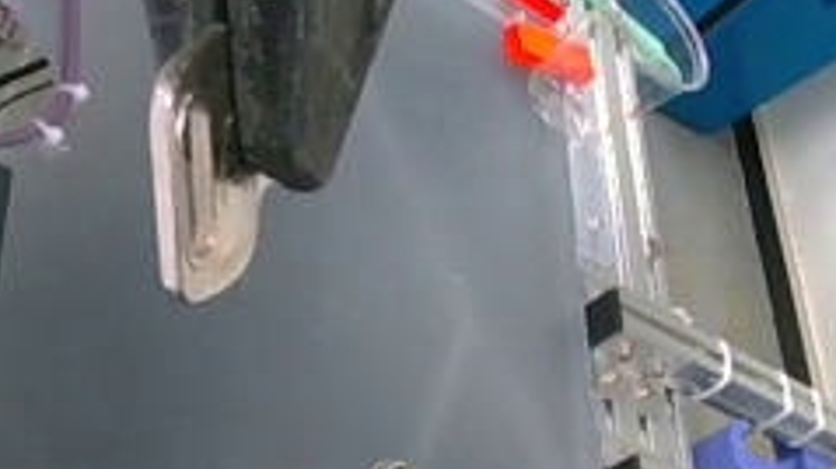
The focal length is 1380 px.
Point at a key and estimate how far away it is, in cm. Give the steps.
Location: (201, 215)
Endpoints: (197, 38), (216, 296)
Size in the image = sqrt((216 - 197)^2 + (296 - 38)^2) = 259 px
Physical size: about 2.4 cm
Depth = focal length * physical size / size in the image = 1380 * 2.4 / 259 = 12.8 cm
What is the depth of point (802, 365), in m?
2.753
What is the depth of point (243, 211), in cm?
13.8
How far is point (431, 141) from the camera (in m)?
0.827
